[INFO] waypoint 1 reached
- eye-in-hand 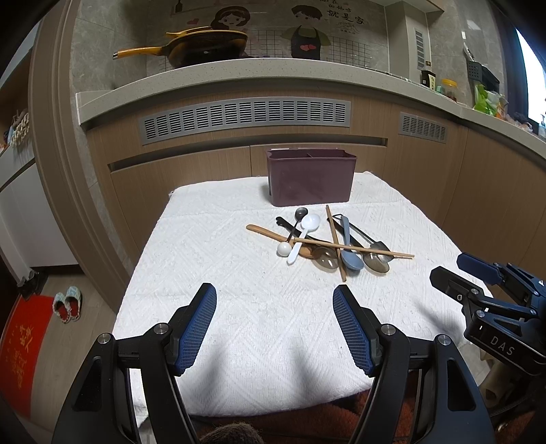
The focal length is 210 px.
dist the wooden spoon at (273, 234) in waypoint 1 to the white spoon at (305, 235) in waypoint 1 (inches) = 2
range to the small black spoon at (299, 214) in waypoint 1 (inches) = 16
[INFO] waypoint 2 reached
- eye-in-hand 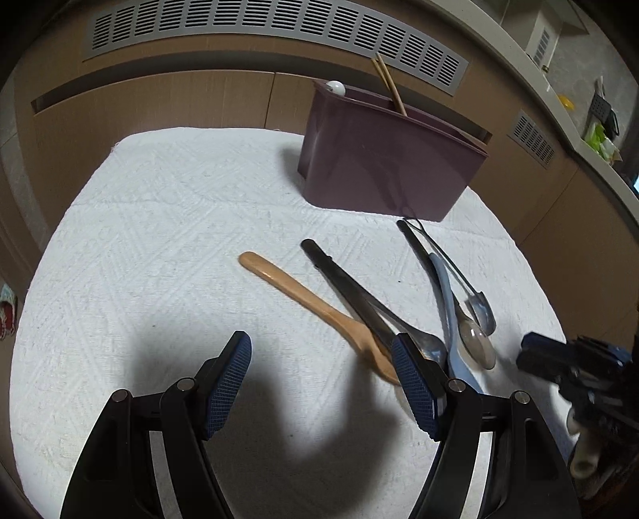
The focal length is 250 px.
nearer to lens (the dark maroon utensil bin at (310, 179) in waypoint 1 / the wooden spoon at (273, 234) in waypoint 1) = wooden spoon
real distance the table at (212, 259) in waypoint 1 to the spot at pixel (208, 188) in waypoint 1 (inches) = 11
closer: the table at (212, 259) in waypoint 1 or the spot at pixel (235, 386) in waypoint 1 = spot at pixel (235, 386) in waypoint 1
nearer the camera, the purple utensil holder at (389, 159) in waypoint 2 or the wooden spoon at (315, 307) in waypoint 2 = wooden spoon
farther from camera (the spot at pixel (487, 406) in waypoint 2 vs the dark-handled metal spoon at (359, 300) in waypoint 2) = dark-handled metal spoon at (359, 300) in waypoint 2
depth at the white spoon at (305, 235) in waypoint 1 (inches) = 13
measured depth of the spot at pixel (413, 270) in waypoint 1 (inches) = 11
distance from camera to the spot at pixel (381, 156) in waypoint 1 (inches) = 24
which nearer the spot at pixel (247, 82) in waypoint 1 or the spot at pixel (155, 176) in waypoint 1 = spot at pixel (247, 82) in waypoint 1
